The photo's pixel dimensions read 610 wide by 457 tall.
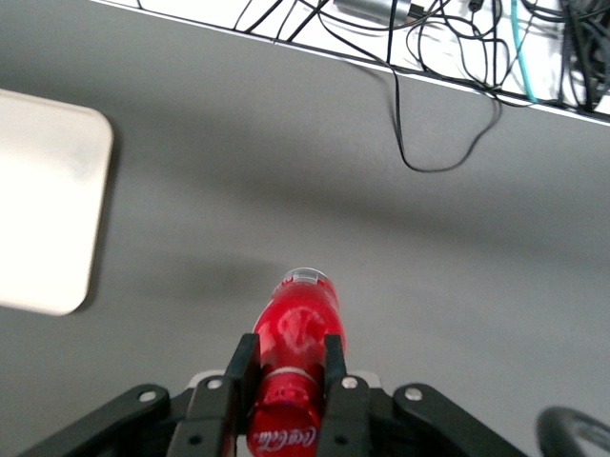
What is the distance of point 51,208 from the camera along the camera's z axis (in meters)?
0.472

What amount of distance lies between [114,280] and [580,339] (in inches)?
25.43

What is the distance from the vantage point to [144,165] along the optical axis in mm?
472

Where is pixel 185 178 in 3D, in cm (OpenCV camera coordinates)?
(-16.1, -6.5, 47.5)

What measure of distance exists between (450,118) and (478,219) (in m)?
0.140

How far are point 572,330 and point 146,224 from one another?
0.602 meters

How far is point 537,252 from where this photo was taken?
0.500m

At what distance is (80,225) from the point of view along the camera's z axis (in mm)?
474

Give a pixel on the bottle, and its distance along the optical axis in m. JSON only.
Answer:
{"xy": [300, 327], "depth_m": 0.155}

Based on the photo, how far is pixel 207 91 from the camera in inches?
18.42

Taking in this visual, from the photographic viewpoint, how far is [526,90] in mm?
482

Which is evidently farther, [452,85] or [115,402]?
[452,85]

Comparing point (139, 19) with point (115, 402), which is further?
point (139, 19)

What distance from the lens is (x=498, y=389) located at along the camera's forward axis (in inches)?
20.20

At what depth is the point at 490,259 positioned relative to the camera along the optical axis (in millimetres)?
498

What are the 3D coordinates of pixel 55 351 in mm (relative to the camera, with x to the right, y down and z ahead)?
(-340, 165, 486)

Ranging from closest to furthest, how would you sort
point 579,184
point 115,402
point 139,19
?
point 115,402
point 139,19
point 579,184

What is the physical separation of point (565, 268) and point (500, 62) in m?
0.294
